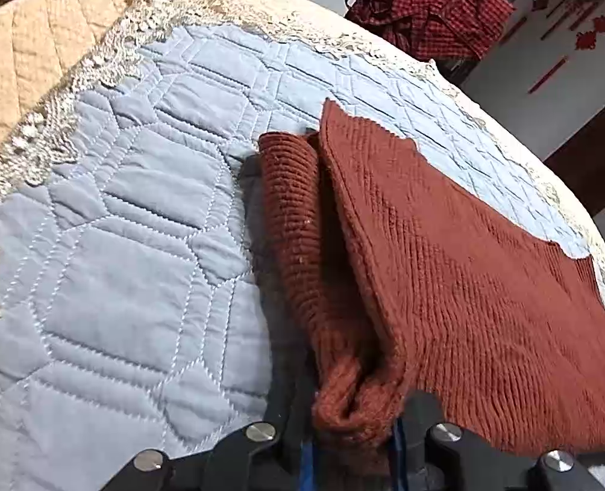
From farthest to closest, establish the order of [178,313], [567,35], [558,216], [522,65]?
1. [522,65]
2. [567,35]
3. [558,216]
4. [178,313]

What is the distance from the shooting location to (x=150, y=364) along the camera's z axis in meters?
0.107

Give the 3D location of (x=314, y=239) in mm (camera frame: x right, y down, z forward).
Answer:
(4, -2, 139)

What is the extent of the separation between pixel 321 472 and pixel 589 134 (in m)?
2.721

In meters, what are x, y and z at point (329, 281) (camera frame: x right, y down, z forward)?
(0.010, 0.013, 0.130)

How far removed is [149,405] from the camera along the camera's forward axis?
0.099 meters

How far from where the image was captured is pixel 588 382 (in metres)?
0.183

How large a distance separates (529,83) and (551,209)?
2524 millimetres

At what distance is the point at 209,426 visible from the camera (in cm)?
10.4

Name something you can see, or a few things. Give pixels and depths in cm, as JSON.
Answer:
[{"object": "rust-brown knit garment", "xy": [453, 296], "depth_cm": 16.5}, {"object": "red checked garment", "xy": [429, 1], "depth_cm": 82.5}, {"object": "blue quilted cover", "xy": [115, 272], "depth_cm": 11.8}]

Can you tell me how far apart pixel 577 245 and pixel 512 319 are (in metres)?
0.330

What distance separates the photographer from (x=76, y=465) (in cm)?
7.6

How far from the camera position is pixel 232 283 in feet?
0.457

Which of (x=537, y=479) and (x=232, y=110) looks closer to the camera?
(x=537, y=479)

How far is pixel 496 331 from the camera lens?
16.4cm

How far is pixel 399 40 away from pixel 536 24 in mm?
2454

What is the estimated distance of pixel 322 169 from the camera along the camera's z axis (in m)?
0.167

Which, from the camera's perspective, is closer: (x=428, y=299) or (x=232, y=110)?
(x=428, y=299)
